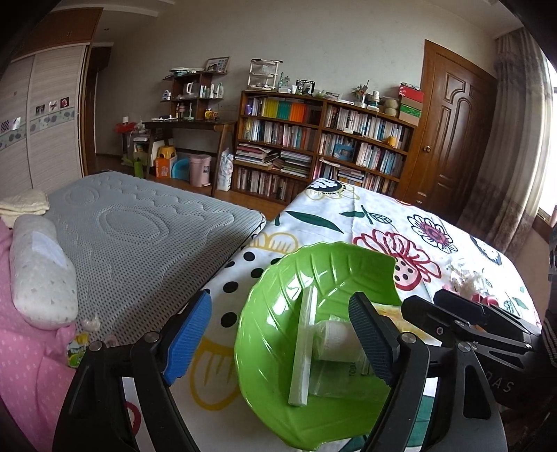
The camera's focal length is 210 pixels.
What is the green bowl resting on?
The green bowl is on a flowered tablecloth.
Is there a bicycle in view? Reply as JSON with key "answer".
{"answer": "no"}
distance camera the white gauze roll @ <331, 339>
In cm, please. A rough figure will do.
16
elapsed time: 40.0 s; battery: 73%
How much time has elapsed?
40.0 s
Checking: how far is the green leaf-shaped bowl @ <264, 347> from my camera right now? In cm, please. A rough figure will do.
17
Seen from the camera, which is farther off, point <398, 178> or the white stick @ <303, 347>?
point <398, 178>
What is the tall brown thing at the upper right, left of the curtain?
It is a wooden door.
